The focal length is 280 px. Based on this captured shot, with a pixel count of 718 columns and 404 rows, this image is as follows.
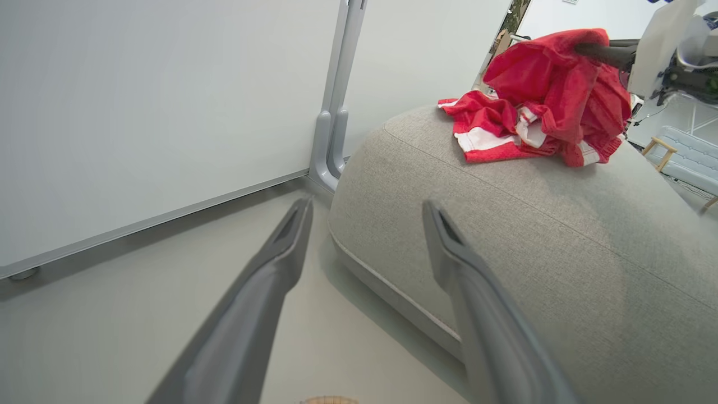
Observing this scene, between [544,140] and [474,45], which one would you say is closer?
[544,140]

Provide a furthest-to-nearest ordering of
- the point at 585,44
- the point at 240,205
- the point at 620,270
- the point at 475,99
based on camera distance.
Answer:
the point at 240,205, the point at 475,99, the point at 585,44, the point at 620,270

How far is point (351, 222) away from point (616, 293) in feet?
1.09

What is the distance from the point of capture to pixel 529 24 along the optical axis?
11.778 ft

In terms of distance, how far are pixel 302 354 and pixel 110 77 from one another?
46.3 cm

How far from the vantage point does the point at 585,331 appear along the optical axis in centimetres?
28.9

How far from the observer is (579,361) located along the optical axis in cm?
29.8

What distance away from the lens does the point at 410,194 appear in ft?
1.21

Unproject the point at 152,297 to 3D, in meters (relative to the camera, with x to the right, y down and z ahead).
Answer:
(-0.333, 0.168, 0.430)

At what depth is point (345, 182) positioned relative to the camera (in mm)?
450

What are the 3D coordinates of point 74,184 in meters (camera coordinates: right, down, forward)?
(-0.383, -0.012, 0.349)

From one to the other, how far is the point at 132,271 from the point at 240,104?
0.34 m

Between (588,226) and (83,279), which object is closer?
(588,226)

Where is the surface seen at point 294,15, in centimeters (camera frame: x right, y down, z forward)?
(-11.3, -31.1, 47.2)

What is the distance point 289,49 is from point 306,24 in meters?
0.06

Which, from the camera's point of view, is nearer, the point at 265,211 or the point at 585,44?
the point at 585,44

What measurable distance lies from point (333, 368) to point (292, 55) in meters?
0.55

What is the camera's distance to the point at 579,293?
0.945 feet

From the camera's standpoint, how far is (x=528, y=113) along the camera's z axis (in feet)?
1.17

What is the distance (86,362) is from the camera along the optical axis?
0.34m

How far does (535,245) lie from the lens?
12.01 inches

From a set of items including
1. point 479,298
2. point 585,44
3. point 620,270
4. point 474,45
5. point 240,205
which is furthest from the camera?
point 474,45

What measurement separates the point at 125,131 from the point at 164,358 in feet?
1.05
